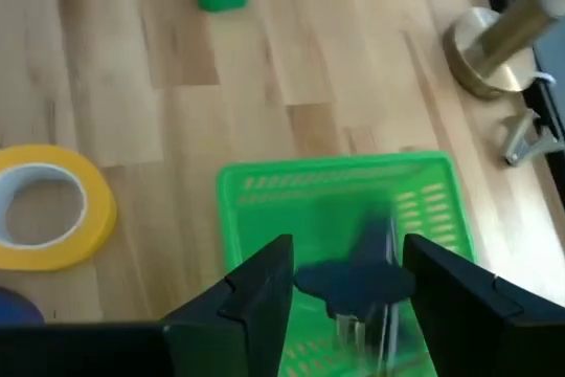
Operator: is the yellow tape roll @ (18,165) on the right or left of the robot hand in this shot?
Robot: Left.
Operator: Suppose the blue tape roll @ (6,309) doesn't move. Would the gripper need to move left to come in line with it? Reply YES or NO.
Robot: YES.
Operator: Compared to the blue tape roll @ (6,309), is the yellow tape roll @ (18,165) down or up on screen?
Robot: Up.
